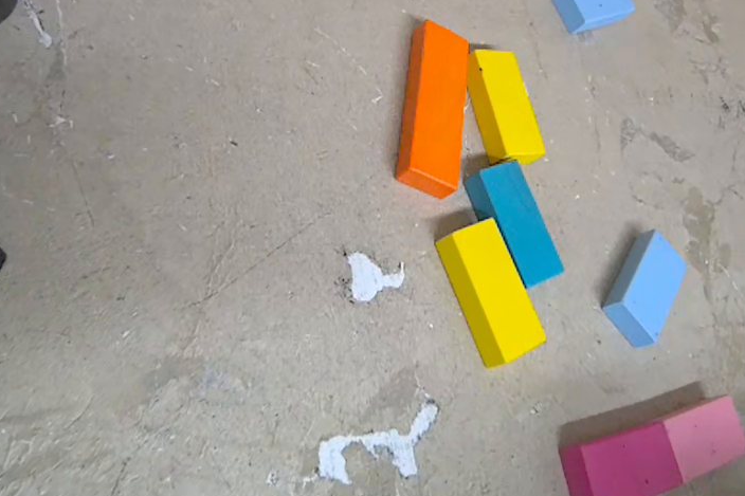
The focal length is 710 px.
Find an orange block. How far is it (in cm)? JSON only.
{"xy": [434, 92], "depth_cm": 36.5}
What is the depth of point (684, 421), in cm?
36.2
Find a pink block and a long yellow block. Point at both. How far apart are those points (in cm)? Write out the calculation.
Pink block: pixel (618, 471), depth ~ 32.9 cm
Long yellow block: pixel (505, 114), depth ~ 38.5 cm
Gap across the image ~ 16.3 cm
Depth gap = 38.5 - 32.9 = 5.6 cm
Total distance = sqrt(gap across the image**2 + depth gap**2) = sqrt(16.3**2 + 5.6**2) = 17.2 cm
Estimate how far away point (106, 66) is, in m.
0.29
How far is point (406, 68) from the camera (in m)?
0.38
